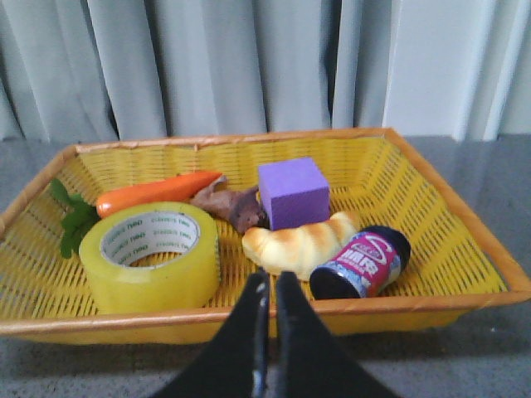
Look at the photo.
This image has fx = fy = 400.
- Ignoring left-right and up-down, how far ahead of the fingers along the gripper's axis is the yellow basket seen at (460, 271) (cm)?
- Estimated 16.8cm.
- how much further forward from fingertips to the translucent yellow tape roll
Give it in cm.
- Around 24.3cm to go.
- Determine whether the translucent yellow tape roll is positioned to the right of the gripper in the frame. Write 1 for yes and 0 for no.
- 0
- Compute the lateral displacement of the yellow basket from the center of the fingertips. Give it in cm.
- Approximately 14.7cm right.
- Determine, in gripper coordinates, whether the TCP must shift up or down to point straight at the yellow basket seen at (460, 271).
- The gripper should go down.
